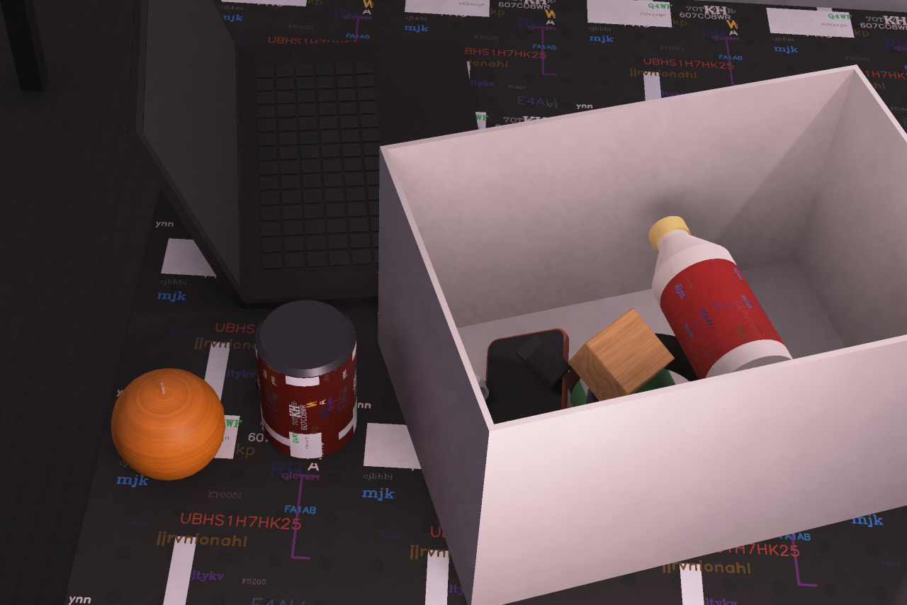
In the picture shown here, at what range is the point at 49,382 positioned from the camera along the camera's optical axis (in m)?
2.339

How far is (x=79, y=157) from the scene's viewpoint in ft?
8.764

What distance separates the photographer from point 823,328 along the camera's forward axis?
126.2cm

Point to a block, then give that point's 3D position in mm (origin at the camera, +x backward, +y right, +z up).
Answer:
(621, 358), at (-1033, 116, -38)

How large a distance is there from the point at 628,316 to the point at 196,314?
39.2cm

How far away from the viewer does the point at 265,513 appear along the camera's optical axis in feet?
3.678

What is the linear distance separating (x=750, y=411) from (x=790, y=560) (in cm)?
18.9

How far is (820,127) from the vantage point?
1.190 m

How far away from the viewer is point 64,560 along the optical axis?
213.3 cm

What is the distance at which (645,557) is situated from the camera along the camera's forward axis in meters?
1.090

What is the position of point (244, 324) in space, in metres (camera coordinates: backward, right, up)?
(-1.242, -0.173, -0.018)

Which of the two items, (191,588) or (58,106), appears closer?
(191,588)

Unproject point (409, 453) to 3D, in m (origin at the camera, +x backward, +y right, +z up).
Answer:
(-1.163, -0.034, -0.118)

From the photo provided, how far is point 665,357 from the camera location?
3.412ft

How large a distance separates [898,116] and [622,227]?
0.398 meters

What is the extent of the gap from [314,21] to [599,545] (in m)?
0.684

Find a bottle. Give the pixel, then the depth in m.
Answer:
(710, 304), 1.056 m

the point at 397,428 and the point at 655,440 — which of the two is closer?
the point at 655,440

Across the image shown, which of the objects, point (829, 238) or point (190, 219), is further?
point (829, 238)
